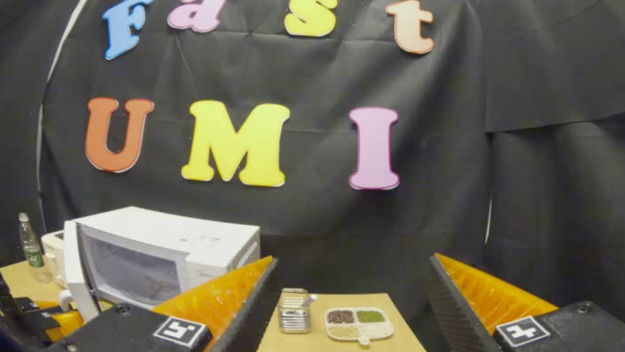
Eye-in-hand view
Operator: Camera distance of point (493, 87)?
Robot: 33.5 inches
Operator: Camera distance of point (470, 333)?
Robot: 3.1 inches
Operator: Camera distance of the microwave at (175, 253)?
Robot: 19.3 inches
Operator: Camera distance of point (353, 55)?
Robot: 35.7 inches
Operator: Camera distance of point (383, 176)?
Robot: 35.7 inches
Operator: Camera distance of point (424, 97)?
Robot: 35.0 inches
